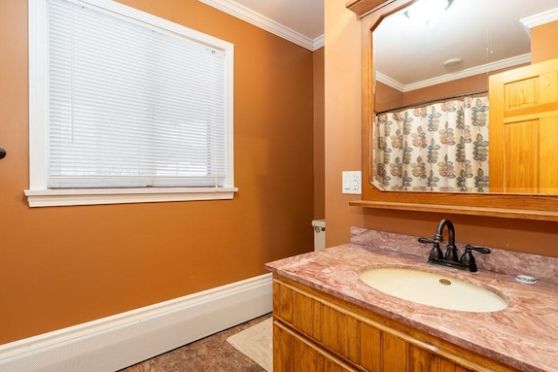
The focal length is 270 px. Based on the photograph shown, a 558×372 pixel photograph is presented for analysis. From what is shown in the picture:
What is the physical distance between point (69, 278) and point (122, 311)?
367 mm

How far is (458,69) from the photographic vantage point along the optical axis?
3.72 feet

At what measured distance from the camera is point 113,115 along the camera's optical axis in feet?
5.39

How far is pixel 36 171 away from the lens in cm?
141

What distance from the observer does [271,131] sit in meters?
2.41

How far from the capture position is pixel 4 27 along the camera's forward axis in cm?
132

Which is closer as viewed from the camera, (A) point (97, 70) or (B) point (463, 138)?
(B) point (463, 138)

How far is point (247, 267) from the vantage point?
228 cm

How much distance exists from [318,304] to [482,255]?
68 centimetres

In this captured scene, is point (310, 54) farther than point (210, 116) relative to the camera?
Yes

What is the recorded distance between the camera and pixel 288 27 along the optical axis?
2444 mm

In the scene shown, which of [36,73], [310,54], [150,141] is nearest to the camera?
[36,73]

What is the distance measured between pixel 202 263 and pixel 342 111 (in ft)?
4.82

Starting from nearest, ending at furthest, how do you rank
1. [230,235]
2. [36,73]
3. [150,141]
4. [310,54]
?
1. [36,73]
2. [150,141]
3. [230,235]
4. [310,54]

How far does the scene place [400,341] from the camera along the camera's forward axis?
2.36 ft

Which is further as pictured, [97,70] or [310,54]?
[310,54]

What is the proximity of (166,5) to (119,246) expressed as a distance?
1.64 meters

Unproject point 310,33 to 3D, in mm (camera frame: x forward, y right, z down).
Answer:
(2556, 303, -1467)

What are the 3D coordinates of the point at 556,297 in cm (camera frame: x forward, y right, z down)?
(79, 80, 32)

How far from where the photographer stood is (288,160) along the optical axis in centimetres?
255

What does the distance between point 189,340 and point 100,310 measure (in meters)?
0.63

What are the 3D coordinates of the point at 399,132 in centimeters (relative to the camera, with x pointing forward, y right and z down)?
(135, 60, -27)

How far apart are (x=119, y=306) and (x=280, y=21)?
2.51m
